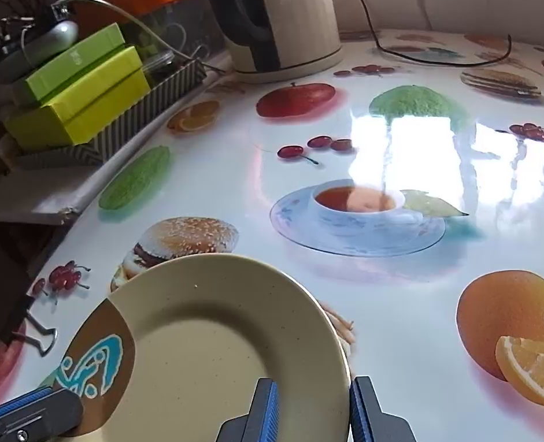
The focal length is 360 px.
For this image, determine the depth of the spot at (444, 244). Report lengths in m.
0.181m
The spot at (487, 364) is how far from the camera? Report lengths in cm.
12.7cm
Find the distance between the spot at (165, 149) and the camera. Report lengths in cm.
35.8cm
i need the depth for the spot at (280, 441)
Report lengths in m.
0.107m
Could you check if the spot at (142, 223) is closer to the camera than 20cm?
no
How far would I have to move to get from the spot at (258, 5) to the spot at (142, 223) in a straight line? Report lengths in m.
0.265m
